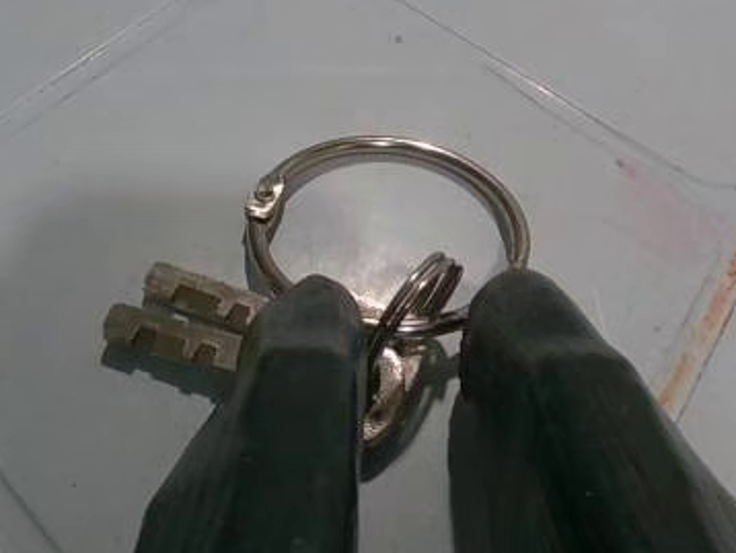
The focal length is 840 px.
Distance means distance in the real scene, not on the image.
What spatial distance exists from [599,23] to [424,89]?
4.0 cm

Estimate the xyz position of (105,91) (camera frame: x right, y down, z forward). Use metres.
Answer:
(-0.044, -0.031, 0.138)

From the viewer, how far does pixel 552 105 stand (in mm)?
145

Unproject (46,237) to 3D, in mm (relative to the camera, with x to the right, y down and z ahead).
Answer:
(-47, -6, 120)

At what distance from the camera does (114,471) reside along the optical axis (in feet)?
0.330

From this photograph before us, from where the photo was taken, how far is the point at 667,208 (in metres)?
0.134

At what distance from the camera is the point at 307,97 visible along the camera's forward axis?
0.141 m

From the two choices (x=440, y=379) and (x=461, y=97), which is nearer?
(x=440, y=379)

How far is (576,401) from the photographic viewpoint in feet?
0.229

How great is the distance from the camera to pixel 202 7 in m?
0.153

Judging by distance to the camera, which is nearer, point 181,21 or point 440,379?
point 440,379

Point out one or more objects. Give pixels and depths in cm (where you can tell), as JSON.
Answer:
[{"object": "key ring", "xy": [385, 218]}, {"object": "keys", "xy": [188, 319], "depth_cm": 10.9}]

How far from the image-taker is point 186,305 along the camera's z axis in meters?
0.108

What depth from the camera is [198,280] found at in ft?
0.360

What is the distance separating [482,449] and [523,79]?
0.279 feet

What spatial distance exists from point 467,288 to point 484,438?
4.2 centimetres

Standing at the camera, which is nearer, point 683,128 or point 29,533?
point 29,533

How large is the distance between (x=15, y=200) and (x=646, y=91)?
108 mm
